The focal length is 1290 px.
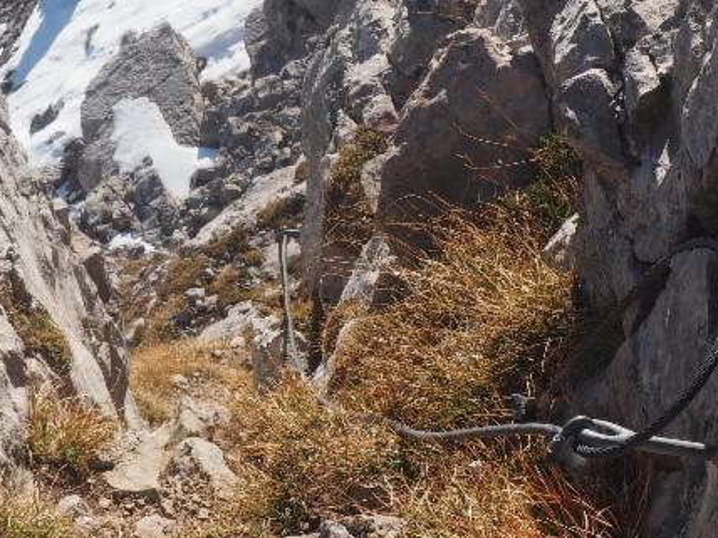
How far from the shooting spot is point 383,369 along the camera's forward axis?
7983 millimetres

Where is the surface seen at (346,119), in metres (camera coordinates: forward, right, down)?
(12.02, -0.12, -1.40)

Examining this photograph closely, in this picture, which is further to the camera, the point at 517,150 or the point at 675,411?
the point at 517,150

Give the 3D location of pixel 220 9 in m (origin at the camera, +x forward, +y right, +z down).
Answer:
(29.03, -3.13, -5.90)

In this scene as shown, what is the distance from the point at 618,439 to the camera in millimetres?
5345

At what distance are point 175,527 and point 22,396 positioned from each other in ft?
6.08

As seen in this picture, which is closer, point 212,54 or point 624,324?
point 624,324

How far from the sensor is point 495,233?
8276mm

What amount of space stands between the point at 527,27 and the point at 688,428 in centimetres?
348

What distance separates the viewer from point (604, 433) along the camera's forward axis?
5513 millimetres

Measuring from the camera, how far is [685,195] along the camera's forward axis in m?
5.61

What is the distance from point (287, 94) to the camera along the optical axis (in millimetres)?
24523

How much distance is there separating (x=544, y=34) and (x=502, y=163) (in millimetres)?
989

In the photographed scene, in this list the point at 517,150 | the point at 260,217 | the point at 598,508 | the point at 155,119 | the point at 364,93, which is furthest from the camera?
the point at 155,119

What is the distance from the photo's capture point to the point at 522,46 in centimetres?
865

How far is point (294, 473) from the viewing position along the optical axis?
7.48 meters

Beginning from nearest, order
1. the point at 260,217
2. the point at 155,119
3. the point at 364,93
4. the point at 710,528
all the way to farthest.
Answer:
1. the point at 710,528
2. the point at 364,93
3. the point at 260,217
4. the point at 155,119

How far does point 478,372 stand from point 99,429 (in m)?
3.14

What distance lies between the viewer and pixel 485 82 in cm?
863

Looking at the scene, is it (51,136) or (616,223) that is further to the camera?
(51,136)

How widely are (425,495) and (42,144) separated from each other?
23.9m

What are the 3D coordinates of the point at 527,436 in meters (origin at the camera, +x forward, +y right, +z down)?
(6.70, 0.87, 0.86)

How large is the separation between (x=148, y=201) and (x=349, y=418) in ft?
62.1
